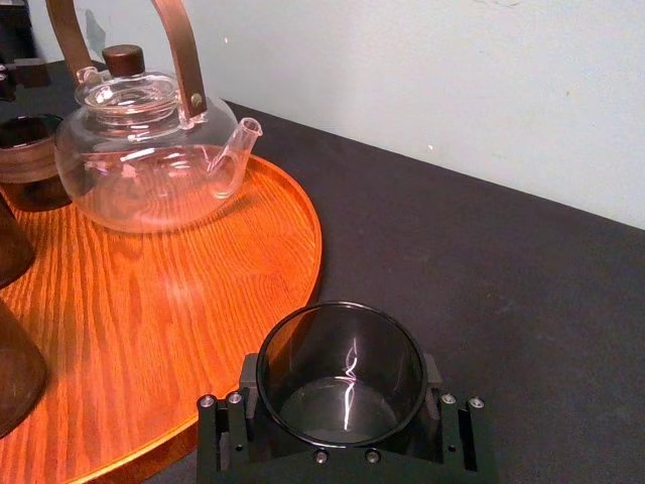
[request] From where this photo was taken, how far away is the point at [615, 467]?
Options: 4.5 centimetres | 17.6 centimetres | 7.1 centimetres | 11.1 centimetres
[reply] 17.6 centimetres
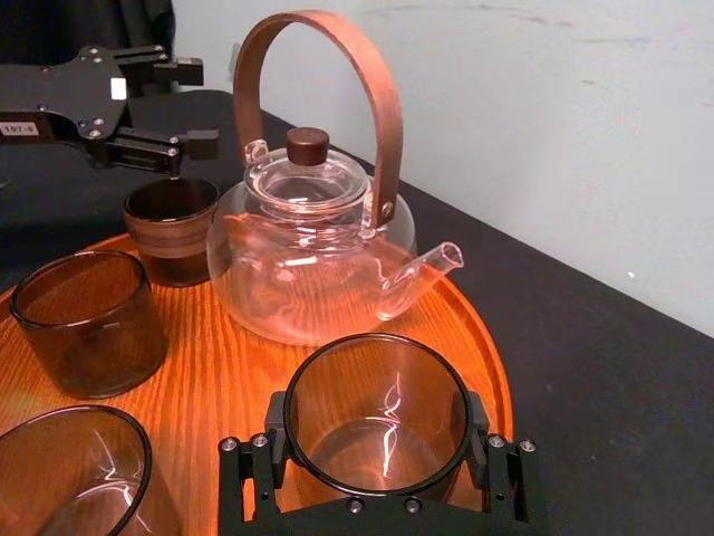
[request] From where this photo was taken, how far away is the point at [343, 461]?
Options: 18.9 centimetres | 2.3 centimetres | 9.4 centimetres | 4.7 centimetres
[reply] 18.9 centimetres
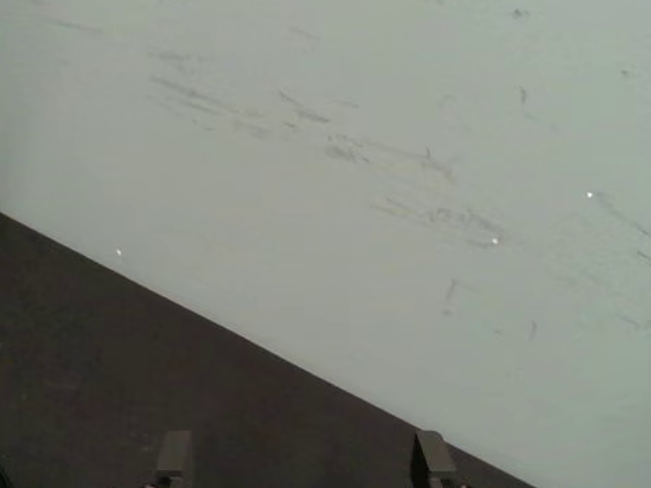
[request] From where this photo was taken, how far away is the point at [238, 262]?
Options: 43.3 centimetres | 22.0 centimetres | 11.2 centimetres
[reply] 43.3 centimetres
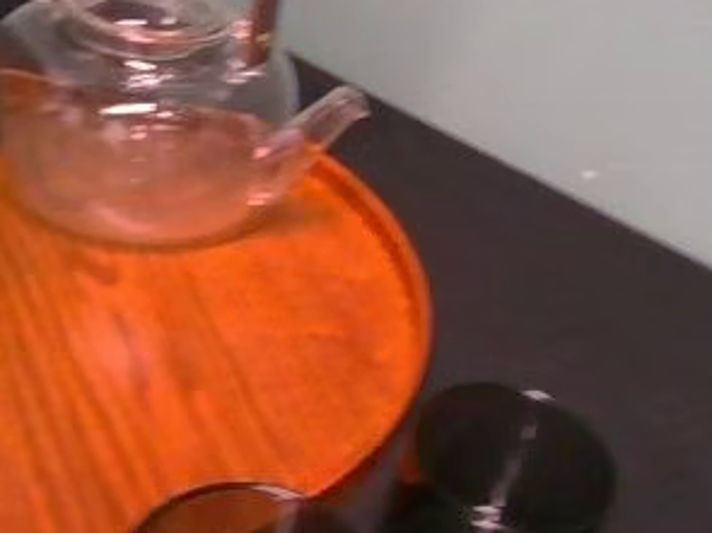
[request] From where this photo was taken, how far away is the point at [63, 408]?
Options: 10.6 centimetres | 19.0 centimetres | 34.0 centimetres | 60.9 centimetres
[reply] 34.0 centimetres
